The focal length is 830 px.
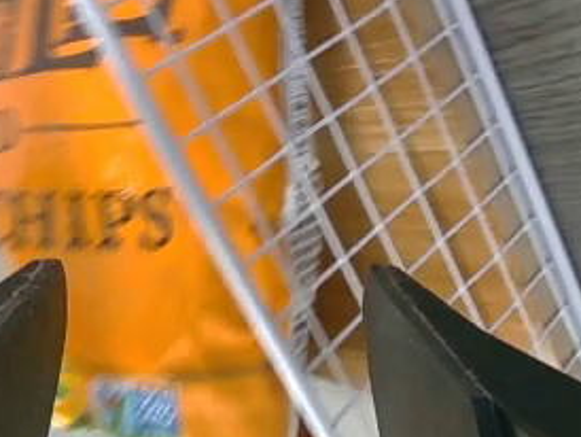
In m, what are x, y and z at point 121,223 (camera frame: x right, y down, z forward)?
(-0.037, 0.001, 0.180)

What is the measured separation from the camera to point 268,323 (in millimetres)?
154

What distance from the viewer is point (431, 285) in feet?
0.755

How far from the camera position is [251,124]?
6.99 inches

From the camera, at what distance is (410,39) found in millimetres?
194

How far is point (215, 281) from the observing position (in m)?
0.174

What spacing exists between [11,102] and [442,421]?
5.50 inches

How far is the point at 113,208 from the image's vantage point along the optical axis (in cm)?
18.0

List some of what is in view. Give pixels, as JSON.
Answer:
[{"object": "orange Honey Dijon bag", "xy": [160, 191]}]

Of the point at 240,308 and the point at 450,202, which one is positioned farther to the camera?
the point at 450,202

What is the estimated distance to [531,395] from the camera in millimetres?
85

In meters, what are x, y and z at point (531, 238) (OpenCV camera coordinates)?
(0.059, 0.005, 0.210)

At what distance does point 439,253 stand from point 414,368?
11.5cm

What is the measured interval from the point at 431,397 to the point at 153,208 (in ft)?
0.294

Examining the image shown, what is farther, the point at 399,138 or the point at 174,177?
the point at 399,138

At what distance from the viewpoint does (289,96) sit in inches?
7.13

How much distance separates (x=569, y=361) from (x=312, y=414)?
9.2 centimetres

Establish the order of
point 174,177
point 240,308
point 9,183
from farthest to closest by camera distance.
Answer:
1. point 9,183
2. point 240,308
3. point 174,177
